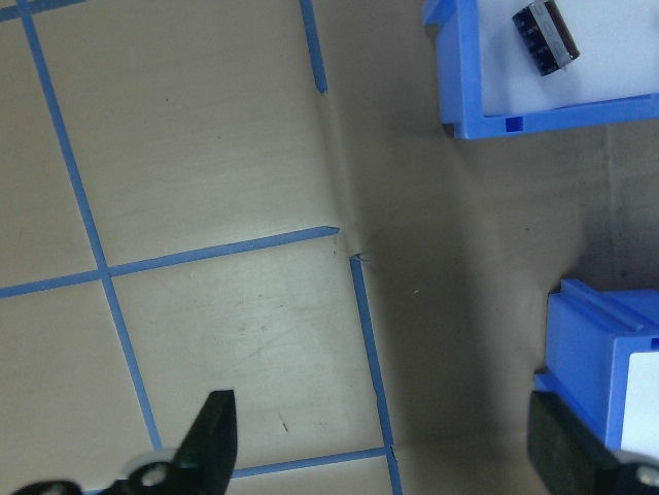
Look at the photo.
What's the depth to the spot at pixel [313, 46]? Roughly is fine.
Roughly 15 inches

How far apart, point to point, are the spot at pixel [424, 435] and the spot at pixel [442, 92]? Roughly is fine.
Roughly 12 inches

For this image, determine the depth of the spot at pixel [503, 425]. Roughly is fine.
Roughly 18 inches

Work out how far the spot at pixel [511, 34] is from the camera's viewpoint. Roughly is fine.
Roughly 15 inches

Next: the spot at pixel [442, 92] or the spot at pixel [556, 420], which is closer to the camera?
The spot at pixel [556, 420]

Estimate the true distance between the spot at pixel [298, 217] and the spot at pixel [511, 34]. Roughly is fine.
Roughly 9 inches

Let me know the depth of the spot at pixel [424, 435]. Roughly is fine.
Roughly 18 inches

